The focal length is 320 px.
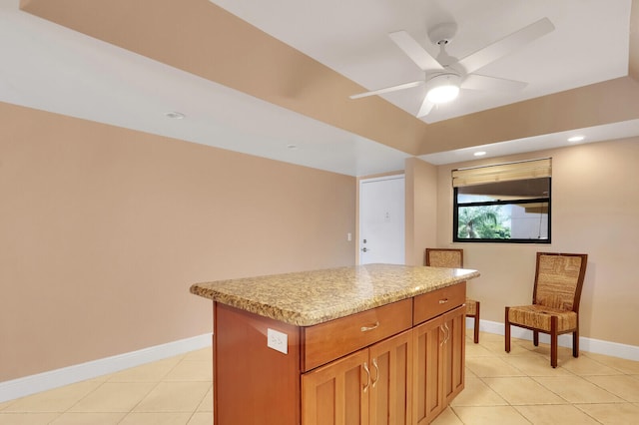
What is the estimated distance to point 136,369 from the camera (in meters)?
2.78

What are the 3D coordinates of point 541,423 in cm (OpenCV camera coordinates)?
(139, 132, 201)

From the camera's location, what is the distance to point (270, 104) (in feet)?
7.27

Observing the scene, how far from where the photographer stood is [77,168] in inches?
102

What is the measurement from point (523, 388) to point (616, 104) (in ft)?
7.81

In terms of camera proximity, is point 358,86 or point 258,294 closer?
point 258,294

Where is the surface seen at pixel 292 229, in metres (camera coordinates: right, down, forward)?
(-0.36, 0.23, 4.23)

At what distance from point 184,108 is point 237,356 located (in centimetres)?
179

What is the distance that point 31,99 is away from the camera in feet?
7.35

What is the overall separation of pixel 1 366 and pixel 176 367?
1164 millimetres

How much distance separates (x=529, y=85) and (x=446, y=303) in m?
1.98

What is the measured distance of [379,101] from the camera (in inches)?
115

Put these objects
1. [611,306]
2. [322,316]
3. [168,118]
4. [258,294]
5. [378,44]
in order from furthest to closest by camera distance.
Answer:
[611,306]
[168,118]
[378,44]
[258,294]
[322,316]

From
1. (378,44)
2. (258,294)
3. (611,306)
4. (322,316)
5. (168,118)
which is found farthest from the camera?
(611,306)

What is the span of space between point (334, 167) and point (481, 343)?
2.74 m

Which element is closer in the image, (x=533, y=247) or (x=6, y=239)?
(x=6, y=239)

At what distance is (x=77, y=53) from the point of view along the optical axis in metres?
1.64

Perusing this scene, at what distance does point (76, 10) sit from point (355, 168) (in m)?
3.49

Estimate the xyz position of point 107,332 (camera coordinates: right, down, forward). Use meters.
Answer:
(-1.79, 1.02, 2.71)

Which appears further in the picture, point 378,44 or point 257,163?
point 257,163

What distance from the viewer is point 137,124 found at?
8.97ft

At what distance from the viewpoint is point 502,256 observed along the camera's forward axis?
3727 mm

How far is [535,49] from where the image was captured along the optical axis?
213cm
